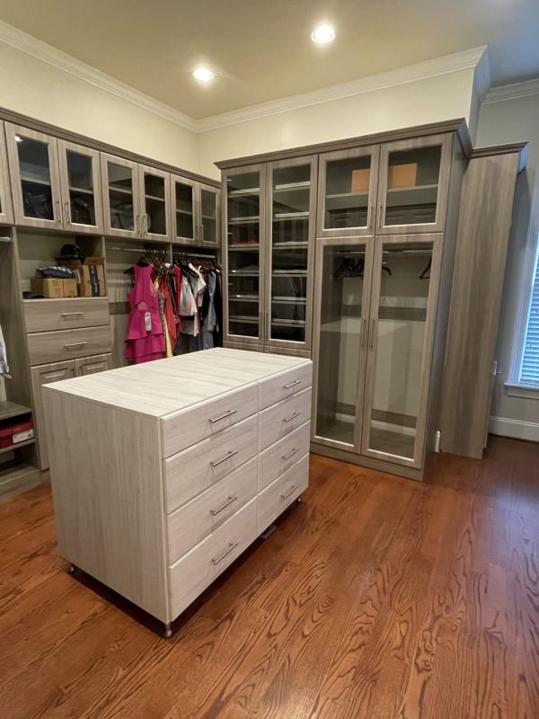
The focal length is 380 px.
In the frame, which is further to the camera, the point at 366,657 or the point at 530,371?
the point at 530,371

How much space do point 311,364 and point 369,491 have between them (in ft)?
3.44

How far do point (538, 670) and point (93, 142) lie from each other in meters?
3.67

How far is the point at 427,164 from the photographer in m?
2.49

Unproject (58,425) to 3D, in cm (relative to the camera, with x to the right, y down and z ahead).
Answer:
(-88, 28, 160)

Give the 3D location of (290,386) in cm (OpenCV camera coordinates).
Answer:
(11, 15, 207)

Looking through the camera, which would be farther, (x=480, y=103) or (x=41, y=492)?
(x=480, y=103)

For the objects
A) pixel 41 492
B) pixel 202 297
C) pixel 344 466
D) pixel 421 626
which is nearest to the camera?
pixel 421 626

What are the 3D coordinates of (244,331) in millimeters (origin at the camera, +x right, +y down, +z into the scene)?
(-217, -249, 3365)

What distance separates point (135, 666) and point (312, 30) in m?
3.51

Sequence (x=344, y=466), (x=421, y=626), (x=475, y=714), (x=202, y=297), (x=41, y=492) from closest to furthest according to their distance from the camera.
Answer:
(x=475, y=714), (x=421, y=626), (x=41, y=492), (x=344, y=466), (x=202, y=297)

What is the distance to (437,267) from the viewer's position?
8.16 feet

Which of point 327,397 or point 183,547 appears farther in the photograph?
point 327,397

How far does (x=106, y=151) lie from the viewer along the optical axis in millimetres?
2756

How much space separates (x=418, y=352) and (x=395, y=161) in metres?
1.32

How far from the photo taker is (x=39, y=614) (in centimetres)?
162

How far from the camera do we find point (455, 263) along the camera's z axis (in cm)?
293

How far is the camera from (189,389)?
1590 mm

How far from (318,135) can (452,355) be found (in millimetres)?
2235

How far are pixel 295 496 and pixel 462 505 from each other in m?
1.12

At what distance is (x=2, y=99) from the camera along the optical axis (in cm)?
251

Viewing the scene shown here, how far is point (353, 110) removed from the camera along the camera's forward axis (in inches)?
126

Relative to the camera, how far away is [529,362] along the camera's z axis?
3.34 metres
